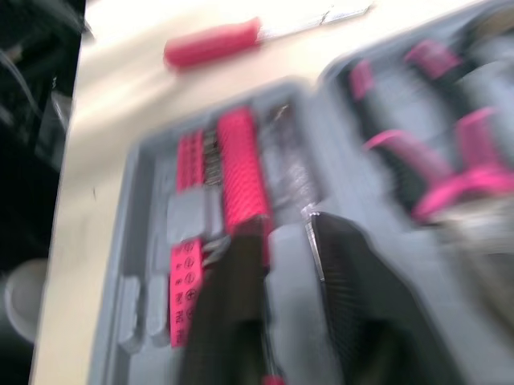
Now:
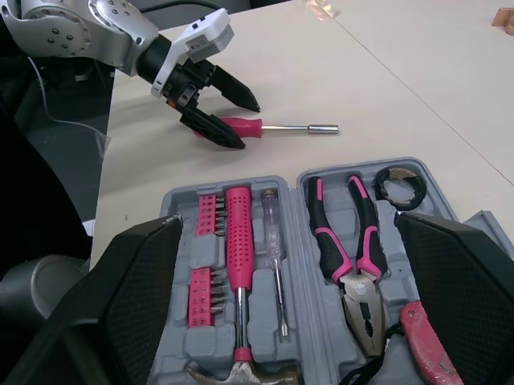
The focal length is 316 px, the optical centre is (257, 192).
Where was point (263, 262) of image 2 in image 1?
[286, 216]
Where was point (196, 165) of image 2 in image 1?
[180, 105]
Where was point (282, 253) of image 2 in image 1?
[316, 192]
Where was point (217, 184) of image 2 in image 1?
[203, 112]
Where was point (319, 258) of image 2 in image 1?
[387, 186]
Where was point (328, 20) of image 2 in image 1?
out of view
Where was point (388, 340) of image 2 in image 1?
out of view
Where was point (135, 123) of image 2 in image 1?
[106, 76]
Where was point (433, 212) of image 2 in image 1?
out of view
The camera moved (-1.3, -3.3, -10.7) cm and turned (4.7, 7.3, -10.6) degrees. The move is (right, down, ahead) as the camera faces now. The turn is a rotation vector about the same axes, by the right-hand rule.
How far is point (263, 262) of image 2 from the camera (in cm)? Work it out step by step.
In image 1: (286, 216)
Lens distortion: small
With the camera's turn undone = (286, 216) rotated by (-4.7, -7.3, 10.6) degrees = (239, 243)
Parallax in x = 239 - 263 = -24 px
Pixels from centre = 239 - 257 = -18 px
Depth = (focal length × move right - pixels from centre × move ahead) / parallax = (316 × (-1.3) - (-18) × (-10.7)) / (-24) = (-410.8 - 192.6) / (-24) = -603.4 / (-24) = 25.1 cm
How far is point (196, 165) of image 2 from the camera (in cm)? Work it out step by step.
In image 1: (180, 105)
Lens distortion: small
With the camera's turn undone = (180, 105) rotated by (-4.7, -7.3, 10.6) degrees = (154, 113)
Parallax in y = 113 - 165 = -52 px
Pixels from centre = 113 - 192 = -79 px
Depth = (focal length × move down - pixels from centre × move ahead) / parallax = (316 × (-3.3) - (-79) × (-10.7)) / (-52) = (-1042.8 - 845.3) / (-52) = -1888.1 / (-52) = 36.3 cm
